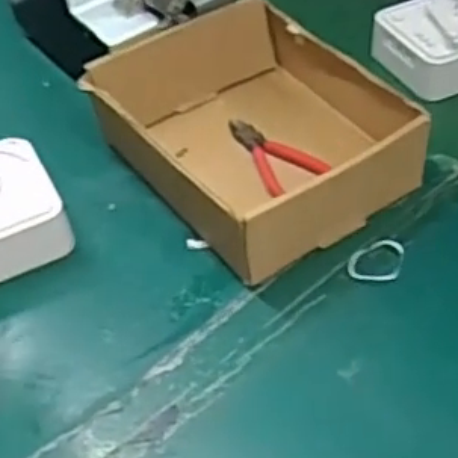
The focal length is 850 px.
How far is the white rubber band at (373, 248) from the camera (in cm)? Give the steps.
Edges: (347, 261), (403, 261)
True size ≈ 4.1 cm
Apparent size = 403 − 347 = 56 px
Distance = focal length × true size / apparent size = 850 × 4.1 / 56 = 62.2 cm
